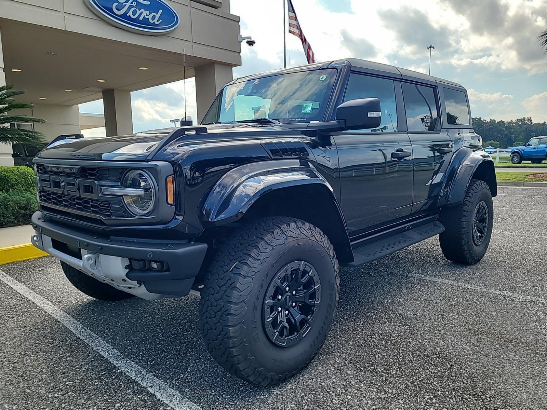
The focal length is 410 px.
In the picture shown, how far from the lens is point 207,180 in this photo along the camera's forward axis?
2.10 metres

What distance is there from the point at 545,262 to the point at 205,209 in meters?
4.11

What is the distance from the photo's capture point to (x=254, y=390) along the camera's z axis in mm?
2184

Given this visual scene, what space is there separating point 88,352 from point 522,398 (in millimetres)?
2502

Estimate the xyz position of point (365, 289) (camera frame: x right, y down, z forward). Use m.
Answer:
(0.84, 0.77, 3.69)

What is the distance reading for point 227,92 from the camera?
3811mm

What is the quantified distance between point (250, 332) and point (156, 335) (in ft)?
3.58

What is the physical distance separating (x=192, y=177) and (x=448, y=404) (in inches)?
66.8

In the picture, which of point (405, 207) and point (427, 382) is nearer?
point (427, 382)

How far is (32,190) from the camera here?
7.25 metres

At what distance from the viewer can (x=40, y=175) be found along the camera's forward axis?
274 centimetres

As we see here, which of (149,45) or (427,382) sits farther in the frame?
(149,45)

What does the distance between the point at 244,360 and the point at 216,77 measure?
35.3ft

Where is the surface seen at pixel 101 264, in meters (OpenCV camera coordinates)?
(-0.89, 0.31, 2.11)

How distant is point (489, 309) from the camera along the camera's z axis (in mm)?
3178

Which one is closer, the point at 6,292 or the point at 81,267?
the point at 81,267

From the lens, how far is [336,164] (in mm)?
2803

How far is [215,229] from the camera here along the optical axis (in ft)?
7.38

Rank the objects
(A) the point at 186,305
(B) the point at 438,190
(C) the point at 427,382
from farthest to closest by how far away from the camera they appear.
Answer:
(B) the point at 438,190 > (A) the point at 186,305 > (C) the point at 427,382

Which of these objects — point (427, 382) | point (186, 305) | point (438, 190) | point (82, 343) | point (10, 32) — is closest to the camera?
point (427, 382)

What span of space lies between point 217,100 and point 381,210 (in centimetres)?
185

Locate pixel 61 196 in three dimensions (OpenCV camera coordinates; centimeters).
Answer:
(-131, -5, 252)

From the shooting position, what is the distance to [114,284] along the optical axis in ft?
7.20
